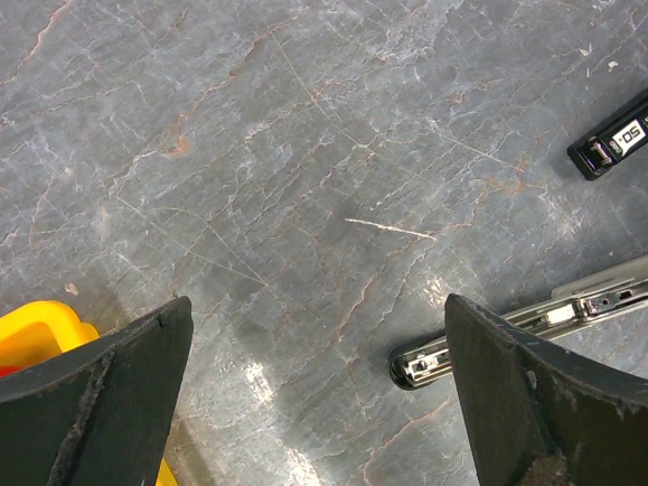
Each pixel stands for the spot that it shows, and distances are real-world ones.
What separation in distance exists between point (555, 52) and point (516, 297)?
20.2 centimetres

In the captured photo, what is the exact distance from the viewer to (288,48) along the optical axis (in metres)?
0.340

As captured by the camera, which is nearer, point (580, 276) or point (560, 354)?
point (560, 354)

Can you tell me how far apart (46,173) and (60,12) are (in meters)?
0.124

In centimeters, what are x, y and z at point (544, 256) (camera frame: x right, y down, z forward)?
(16.7, 1.1, 33.1)

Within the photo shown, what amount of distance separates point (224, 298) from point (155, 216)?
0.078 meters

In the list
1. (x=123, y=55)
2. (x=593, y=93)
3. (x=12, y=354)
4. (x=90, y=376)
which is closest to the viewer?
(x=90, y=376)

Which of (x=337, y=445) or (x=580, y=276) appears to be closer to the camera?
(x=337, y=445)

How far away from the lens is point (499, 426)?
10.3cm

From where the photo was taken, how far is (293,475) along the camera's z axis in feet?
0.978

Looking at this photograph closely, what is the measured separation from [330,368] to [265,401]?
0.166 ft

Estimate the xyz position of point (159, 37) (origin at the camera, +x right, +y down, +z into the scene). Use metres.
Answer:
(-0.125, -0.156, 0.334)

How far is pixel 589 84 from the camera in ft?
1.160

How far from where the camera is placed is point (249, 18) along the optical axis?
0.341 metres

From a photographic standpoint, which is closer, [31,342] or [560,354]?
[560,354]

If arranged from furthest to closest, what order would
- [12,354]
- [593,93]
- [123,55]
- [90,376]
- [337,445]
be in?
[593,93]
[123,55]
[337,445]
[12,354]
[90,376]

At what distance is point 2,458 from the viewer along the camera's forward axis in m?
0.061

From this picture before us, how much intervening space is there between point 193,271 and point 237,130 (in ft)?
0.359

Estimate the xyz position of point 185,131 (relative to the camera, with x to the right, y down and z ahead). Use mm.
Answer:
(-103, -82, 326)

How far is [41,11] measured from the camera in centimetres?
33.0

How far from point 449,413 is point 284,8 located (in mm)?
330

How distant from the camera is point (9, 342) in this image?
24.4 cm

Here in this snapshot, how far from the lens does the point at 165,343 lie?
0.406 ft
